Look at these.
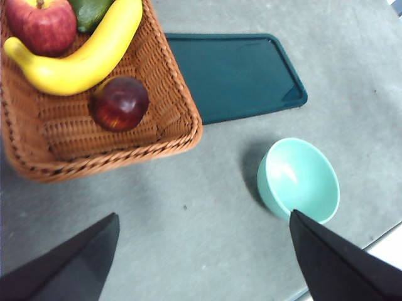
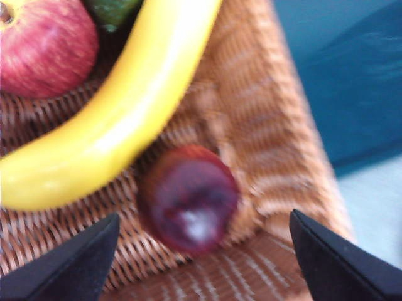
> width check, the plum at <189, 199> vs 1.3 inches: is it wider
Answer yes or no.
Yes
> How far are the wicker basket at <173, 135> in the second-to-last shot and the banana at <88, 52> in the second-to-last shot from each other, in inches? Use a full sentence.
The Euclidean distance from the wicker basket at <173, 135> in the second-to-last shot to the banana at <88, 52> in the second-to-last shot measures 5.3 inches.
